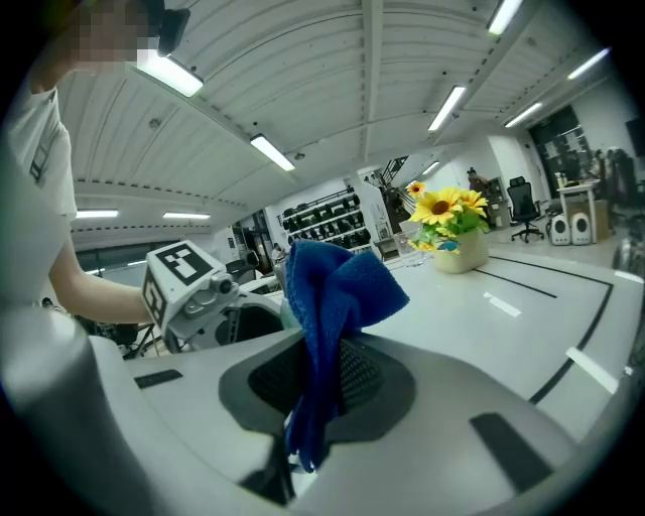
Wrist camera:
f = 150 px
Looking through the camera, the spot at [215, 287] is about 6.0 inches away.
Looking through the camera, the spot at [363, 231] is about 136.6 inches away.
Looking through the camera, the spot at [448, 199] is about 8.8 inches away.
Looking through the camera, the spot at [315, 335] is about 3.5 inches away.
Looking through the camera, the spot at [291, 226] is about 148.0 inches away.
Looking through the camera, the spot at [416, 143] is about 126.8 inches away.
